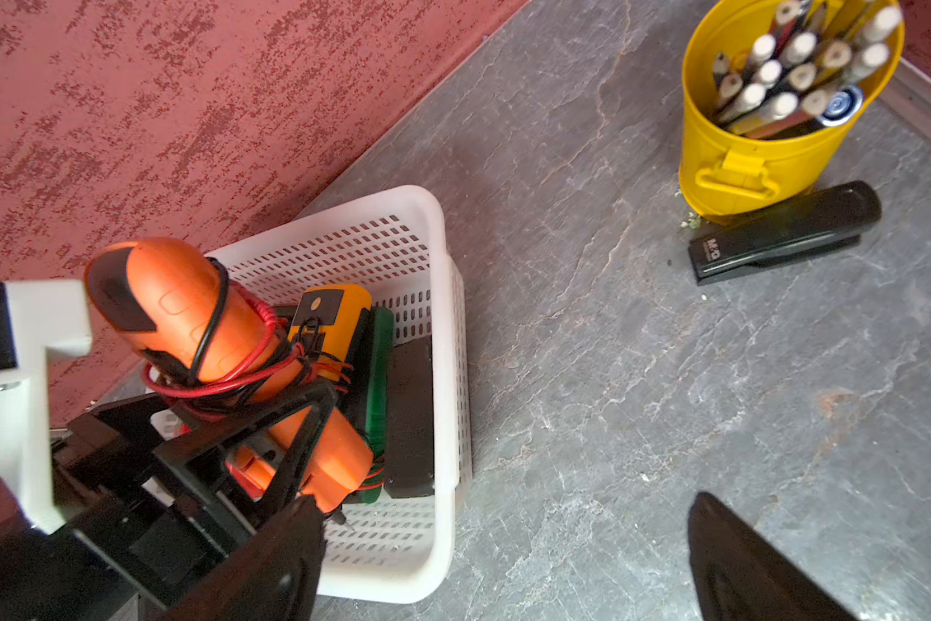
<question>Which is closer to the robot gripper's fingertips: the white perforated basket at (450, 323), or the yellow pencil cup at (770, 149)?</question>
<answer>The white perforated basket</answer>
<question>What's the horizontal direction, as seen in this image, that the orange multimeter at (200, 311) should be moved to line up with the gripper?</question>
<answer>Right</answer>
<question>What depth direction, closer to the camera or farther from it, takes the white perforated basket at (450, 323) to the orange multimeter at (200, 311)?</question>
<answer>Closer</answer>
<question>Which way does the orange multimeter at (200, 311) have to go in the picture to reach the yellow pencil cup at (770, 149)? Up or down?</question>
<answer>Up</answer>
